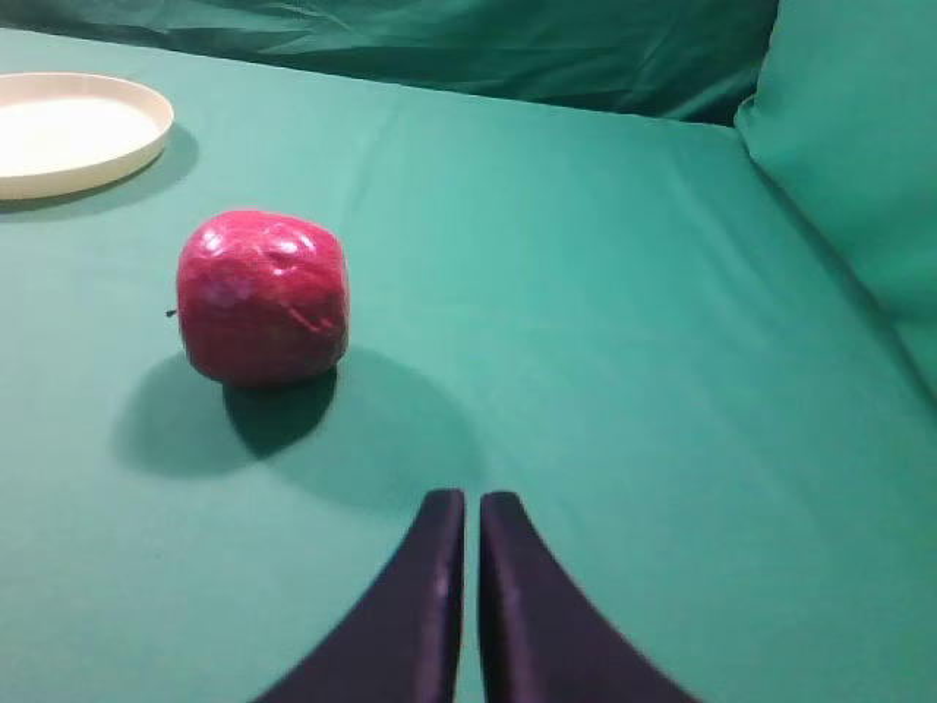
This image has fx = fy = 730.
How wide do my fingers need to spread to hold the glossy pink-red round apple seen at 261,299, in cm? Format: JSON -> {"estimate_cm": 6.8}
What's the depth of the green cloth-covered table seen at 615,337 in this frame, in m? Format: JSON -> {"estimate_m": 0.401}
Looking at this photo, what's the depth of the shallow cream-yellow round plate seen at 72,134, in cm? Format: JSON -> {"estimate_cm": 52.8}
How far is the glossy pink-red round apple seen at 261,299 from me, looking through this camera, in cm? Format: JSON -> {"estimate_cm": 29.1}
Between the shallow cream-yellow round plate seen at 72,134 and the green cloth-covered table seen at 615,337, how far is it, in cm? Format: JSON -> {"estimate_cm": 40.9}
